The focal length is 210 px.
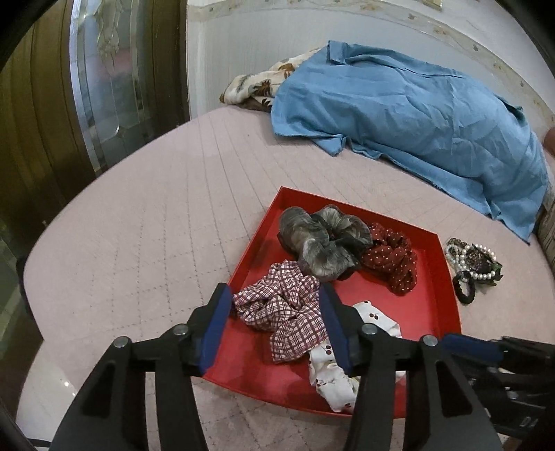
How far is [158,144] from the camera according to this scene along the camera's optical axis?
1.503 ft

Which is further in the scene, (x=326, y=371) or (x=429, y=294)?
(x=429, y=294)

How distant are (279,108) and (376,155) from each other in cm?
28.1

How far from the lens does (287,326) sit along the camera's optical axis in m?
0.144

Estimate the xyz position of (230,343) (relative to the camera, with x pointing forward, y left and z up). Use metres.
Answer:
(0.156, 0.037, -0.092)

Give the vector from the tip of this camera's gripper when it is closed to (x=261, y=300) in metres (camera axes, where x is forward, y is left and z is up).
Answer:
(0.028, 0.011, -0.018)

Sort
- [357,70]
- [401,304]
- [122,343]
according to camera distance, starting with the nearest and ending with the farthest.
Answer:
1. [122,343]
2. [401,304]
3. [357,70]

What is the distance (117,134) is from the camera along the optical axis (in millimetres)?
611

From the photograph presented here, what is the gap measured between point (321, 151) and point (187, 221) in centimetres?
33.6

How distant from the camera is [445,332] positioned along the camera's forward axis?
15.6 centimetres

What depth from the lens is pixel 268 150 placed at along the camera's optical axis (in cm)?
43.2

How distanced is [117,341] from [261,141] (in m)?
0.476

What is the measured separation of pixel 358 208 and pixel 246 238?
0.466ft

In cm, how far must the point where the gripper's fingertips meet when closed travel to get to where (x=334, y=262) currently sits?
6.9

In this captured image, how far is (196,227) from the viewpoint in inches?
10.03

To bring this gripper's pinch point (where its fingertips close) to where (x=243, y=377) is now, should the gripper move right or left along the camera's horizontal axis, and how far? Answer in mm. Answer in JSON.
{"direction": "left", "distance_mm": 25}

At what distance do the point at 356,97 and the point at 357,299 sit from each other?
499 mm

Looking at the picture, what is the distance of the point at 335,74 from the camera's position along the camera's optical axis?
514mm

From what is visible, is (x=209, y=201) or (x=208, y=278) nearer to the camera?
(x=208, y=278)

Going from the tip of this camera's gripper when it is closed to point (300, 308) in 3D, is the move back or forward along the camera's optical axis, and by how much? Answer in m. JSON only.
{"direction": "forward", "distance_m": 0.028}

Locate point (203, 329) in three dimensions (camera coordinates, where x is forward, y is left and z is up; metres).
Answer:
(0.078, 0.030, -0.040)

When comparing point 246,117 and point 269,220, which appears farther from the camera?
point 246,117

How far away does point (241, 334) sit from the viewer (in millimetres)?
163

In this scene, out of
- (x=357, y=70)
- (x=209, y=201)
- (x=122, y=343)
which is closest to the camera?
(x=122, y=343)

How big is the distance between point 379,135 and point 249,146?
1.060 feet

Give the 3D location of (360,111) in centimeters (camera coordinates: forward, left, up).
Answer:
(43.6, -21.0, 29.9)

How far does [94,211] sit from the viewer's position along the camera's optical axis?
0.269m
